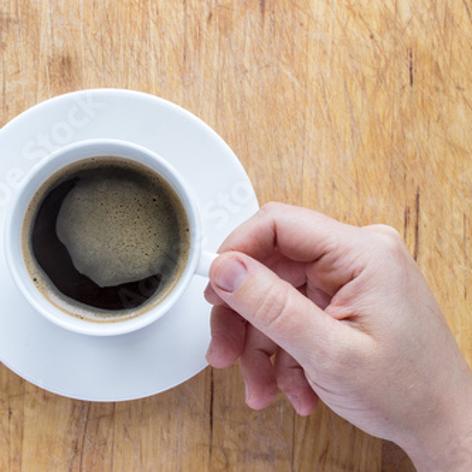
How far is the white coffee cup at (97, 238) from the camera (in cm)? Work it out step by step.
Opposite edges: (6, 254), (216, 254)
Actual size ~ 9.0 cm
Apparent size = 216 - 6 = 210 px
Focal length ~ 1030 px
Depth = focal length * actual size / apparent size = 1030 * 9.0 / 210 = 44.1 cm
